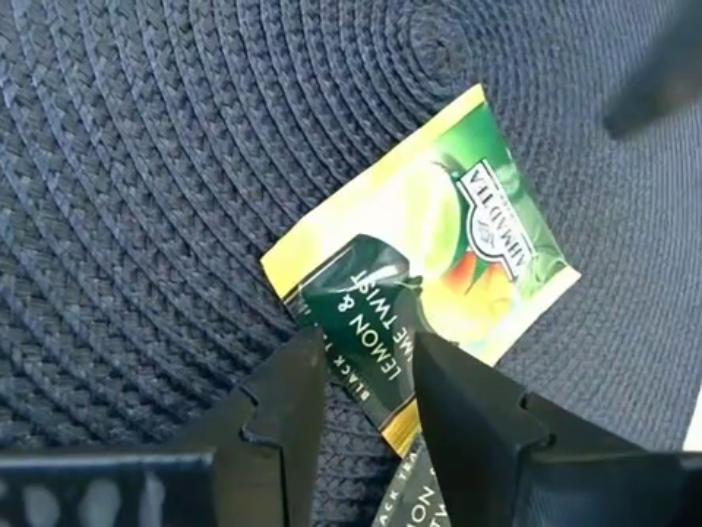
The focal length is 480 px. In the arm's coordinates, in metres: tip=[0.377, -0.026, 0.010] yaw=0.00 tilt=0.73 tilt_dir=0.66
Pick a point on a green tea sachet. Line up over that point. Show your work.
Green tea sachet: at (423, 264)
Where the gripper would land: (371, 350)
Gap right in the image: about 0.011 m
Gap up in the image: about 0.020 m
Image right, in the arm's axes = (cos(yaw), sin(yaw)) = (cos(0.00), sin(0.00)) = (1.000, 0.000)
Image up, in the arm's axes = (-sin(yaw), cos(yaw)) = (0.000, 1.000)
Move = gap right * image right + gap up * image up = 0.011 * (1.000, 0.000) + 0.020 * (0.000, 1.000) = (0.011, 0.020) m
Target = tip + move = (0.377, -0.026) + (0.011, 0.020) = (0.388, -0.006) m
Distance to move = sqrt(0.011^2 + 0.020^2) = 0.023 m
Lined up to begin with (within 0.02 m)? 0.023 >= 0.02, so no
